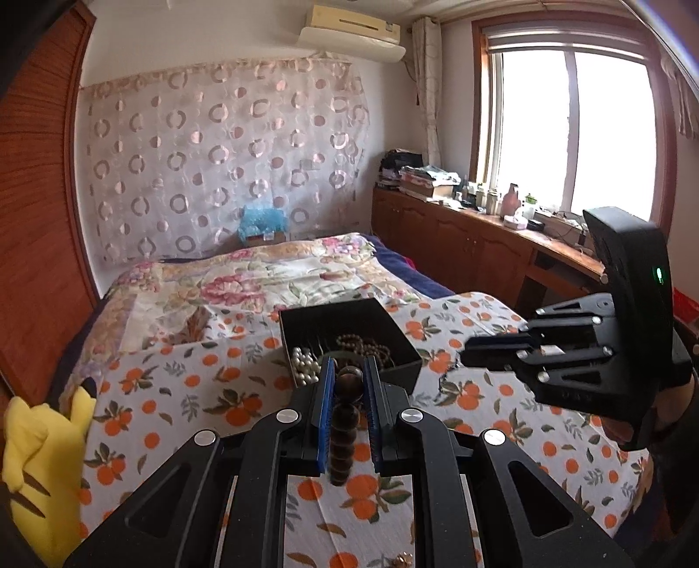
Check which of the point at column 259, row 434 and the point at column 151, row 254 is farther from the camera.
The point at column 151, row 254
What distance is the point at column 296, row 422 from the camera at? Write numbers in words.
Seven centimetres
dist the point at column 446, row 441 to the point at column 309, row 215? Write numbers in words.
Two hundred nineteen centimetres
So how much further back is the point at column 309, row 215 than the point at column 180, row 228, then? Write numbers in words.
Forty-two centimetres
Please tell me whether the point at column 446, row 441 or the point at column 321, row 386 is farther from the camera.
The point at column 321, row 386
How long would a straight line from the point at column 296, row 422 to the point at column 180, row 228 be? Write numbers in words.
Two hundred twelve centimetres
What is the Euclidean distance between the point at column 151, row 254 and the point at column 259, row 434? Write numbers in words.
Two hundred twenty-one centimetres
